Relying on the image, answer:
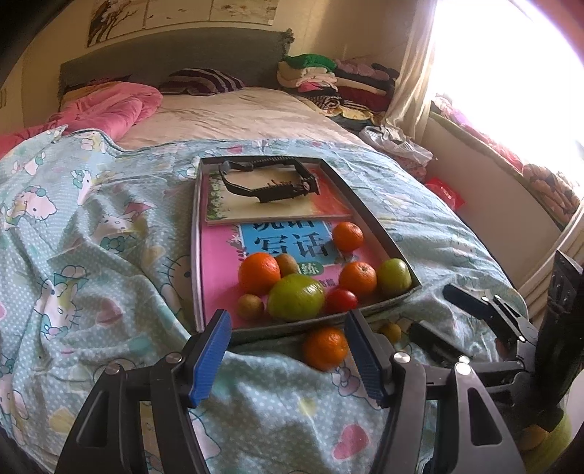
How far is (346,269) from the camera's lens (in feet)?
0.720

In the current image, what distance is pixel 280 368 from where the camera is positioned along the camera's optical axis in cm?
15.4

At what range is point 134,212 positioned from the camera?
0.252 metres

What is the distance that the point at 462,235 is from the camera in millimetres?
375

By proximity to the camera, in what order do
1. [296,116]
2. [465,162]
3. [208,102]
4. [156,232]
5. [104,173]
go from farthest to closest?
[465,162] > [208,102] > [296,116] > [104,173] > [156,232]

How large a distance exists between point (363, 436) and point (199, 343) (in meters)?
0.164

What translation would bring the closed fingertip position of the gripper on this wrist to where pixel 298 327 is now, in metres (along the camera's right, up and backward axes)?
(0.007, -0.023, -0.041)

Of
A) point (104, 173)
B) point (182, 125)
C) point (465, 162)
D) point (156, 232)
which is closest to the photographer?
point (156, 232)

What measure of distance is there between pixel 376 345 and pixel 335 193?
307 mm

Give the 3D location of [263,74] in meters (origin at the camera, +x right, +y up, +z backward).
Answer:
(-0.224, 1.557, -1.467)

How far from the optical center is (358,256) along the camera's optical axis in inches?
10.75

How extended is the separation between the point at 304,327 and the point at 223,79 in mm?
1621

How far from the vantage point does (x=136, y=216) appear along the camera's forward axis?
0.245 m

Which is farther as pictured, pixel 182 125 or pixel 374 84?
pixel 374 84

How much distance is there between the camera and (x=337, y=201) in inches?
13.21

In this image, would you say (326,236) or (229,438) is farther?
(326,236)

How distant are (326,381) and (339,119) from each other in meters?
1.726

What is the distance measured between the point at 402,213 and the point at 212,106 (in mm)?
918

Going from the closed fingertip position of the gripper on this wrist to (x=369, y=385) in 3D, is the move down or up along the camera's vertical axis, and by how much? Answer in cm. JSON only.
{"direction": "down", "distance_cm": 1.8}

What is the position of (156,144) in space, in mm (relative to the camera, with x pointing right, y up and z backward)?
(-331, 275, -434)

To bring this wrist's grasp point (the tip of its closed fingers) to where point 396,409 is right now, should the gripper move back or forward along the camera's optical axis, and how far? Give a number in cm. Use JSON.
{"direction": "back", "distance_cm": 8.1}

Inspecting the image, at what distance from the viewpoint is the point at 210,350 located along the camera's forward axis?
0.088 meters

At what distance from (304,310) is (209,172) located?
11.49 inches

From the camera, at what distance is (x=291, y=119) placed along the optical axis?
741mm

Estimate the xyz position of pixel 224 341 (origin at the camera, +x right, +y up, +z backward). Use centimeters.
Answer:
(-3.4, -4.6, -10.8)

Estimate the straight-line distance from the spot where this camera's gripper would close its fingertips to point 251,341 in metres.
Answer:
0.071

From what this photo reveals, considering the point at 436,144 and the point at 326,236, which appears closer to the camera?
the point at 326,236
